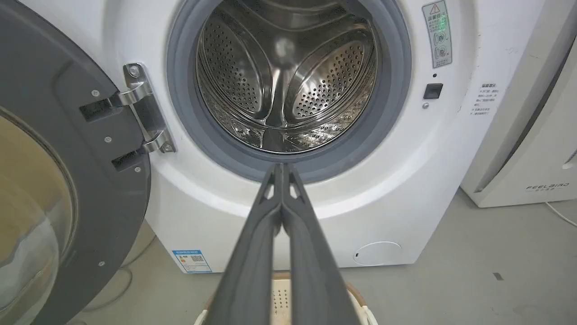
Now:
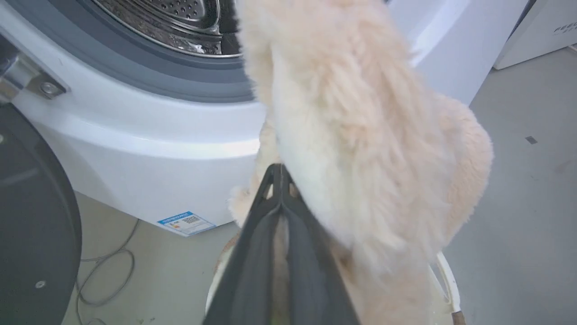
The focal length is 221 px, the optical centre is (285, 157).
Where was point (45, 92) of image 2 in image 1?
[164, 149]
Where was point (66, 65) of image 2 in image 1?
[184, 140]
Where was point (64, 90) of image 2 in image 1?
[174, 150]
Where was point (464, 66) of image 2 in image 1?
[423, 202]
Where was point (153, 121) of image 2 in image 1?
[212, 180]
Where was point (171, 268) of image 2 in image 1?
[160, 298]
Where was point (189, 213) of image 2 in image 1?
[199, 252]
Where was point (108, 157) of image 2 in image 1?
[175, 194]
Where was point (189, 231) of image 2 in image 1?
[189, 269]
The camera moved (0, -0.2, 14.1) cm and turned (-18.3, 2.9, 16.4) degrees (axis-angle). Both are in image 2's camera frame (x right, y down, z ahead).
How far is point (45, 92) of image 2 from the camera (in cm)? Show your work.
Match in image 1: (164, 149)
Lens distortion: too large to triangulate
Estimated depth ≈ 19.9 cm
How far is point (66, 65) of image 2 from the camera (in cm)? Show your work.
Match in image 1: (184, 140)
Lens distortion: too large to triangulate
Estimated depth ≈ 19.2 cm
